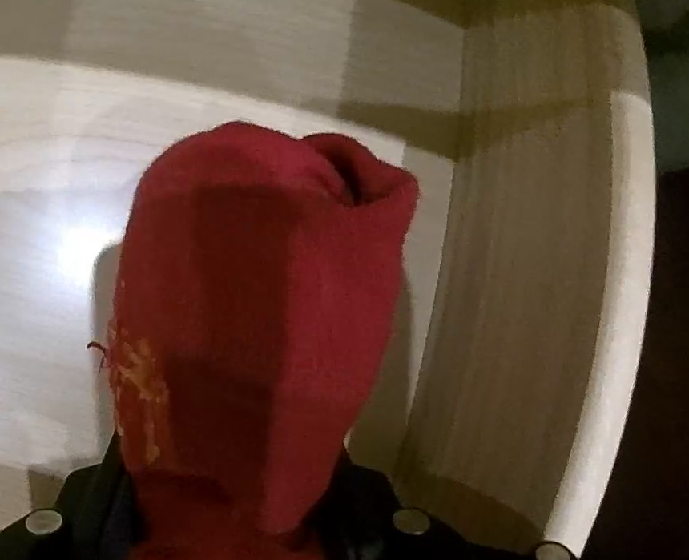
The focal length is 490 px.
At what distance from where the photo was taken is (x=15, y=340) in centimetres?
10.0

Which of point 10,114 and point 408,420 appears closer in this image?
point 10,114

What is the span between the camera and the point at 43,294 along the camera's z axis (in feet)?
0.34

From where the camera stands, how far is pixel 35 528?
0.193 ft

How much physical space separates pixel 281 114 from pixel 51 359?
8.6cm

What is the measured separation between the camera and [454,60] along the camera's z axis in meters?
0.15

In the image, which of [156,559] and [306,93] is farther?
[306,93]

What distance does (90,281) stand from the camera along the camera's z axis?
107 millimetres

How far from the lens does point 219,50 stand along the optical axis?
0.12 m

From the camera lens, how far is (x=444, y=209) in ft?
0.47

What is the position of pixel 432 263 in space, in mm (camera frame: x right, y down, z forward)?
(26, -5, 141)

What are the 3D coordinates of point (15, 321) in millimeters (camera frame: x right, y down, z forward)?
(-79, 10, 100)

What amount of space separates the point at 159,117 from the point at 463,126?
8.9 cm

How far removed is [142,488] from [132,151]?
3.15 inches

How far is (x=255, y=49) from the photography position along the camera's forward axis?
12.3 centimetres

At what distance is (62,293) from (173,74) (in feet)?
0.21

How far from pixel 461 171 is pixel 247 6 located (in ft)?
0.25

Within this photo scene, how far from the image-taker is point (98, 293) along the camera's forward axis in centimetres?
10.8

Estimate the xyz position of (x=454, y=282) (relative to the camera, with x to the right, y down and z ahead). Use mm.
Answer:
(31, 0, 136)

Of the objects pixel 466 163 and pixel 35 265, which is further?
pixel 466 163

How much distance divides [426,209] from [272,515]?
0.310 feet
